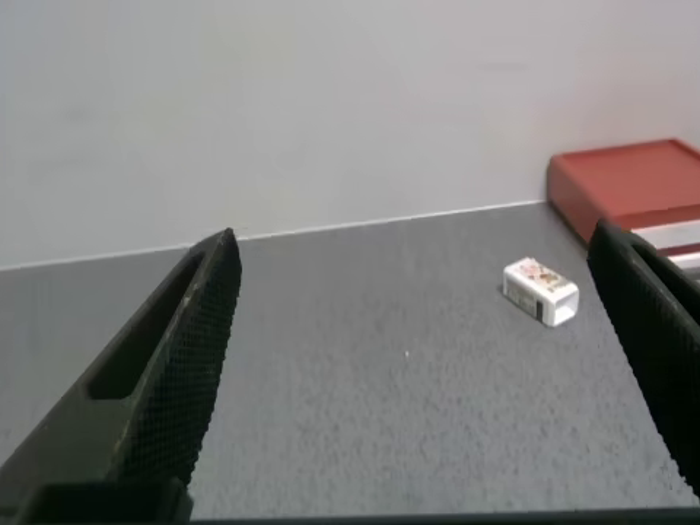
Which object has the greater depth, the spot at (448, 290) or the spot at (328, 436)?
the spot at (448, 290)
Which object has the greater depth, the spot at (215, 430) or the spot at (78, 321)?
the spot at (78, 321)
Which object has the greater depth, the spot at (83, 197) or the spot at (328, 384)?
the spot at (83, 197)
quick q: the spot at (372, 196) under 2 m from the cam?
yes
In three-dimensional space, how far apart are the spot at (78, 321) and the spot at (448, 290)?
0.523 m
